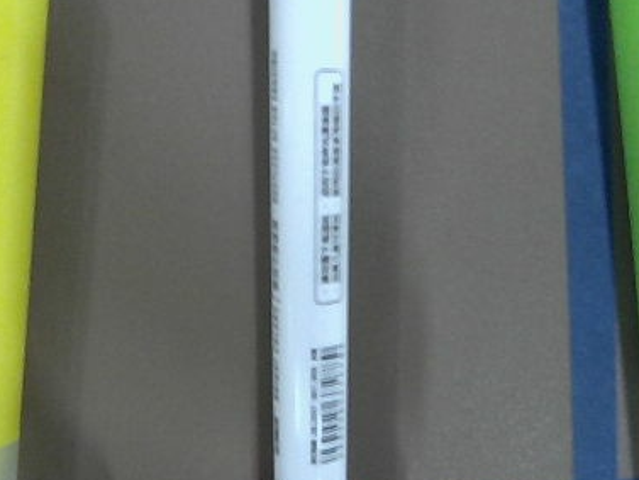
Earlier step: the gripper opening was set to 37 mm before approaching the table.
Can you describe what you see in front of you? A slim white object with a printed label and a barcode runs from the top to the bottom of the view, in front of a plain brownish-grey surface. There is a bright yellow strip at the left edge. On the right there is a blue strip, with bright green at the edge beside it.
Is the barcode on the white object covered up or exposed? Exposed
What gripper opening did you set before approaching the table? 37 mm
Is the point at (x=124, y=285) more than 4.1 inches from where the picture was taken? yes
From this vantage point, how far off is the point seen at (x=311, y=273) (inches)? 5.9
